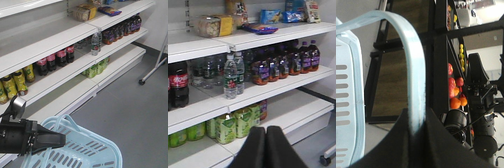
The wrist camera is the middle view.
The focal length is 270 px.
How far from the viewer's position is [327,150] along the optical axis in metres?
1.703

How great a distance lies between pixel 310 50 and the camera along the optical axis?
171.8 cm

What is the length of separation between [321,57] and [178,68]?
4.140 ft

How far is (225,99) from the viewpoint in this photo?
1.355 m

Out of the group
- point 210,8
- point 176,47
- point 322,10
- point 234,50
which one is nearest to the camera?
point 176,47

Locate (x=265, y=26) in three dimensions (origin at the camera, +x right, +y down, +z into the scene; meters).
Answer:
(0.071, -0.301, 1.424)

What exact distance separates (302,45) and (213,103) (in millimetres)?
755

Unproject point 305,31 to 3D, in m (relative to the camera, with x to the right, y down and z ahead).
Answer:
(0.294, -0.290, 1.509)

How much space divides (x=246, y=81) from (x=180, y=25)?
1.551 feet

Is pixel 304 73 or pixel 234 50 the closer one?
pixel 234 50

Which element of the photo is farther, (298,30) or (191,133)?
(298,30)

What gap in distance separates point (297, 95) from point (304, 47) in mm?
439

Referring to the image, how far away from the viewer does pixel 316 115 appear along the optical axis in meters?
1.804

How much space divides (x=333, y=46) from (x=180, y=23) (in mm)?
1164

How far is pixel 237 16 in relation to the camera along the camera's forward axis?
1504mm

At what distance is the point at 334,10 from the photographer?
1.945 m

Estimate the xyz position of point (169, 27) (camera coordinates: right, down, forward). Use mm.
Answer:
(-392, -269, 1325)

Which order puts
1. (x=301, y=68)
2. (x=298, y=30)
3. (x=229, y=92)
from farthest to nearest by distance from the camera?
(x=301, y=68) → (x=298, y=30) → (x=229, y=92)

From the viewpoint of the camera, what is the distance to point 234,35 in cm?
134.1

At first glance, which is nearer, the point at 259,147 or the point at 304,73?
the point at 259,147

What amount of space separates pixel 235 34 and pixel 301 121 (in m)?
0.701

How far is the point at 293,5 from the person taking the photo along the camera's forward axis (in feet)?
5.888

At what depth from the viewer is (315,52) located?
5.669ft
